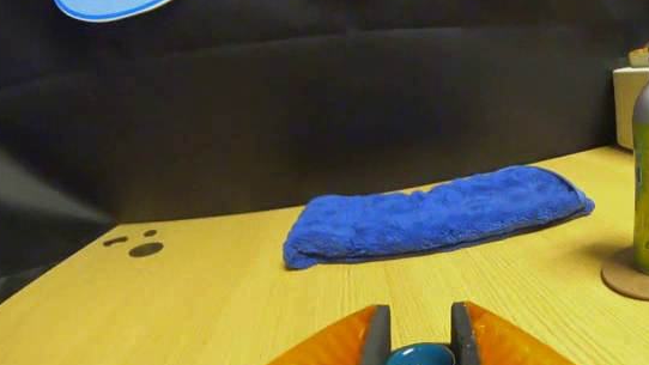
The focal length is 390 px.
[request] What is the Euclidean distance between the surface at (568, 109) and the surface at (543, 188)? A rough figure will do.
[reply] roughly 23 centimeters
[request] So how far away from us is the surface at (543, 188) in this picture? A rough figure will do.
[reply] roughly 40 centimeters
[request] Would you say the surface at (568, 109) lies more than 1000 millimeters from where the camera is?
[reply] no
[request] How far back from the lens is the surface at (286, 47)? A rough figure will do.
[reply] roughly 48 centimeters
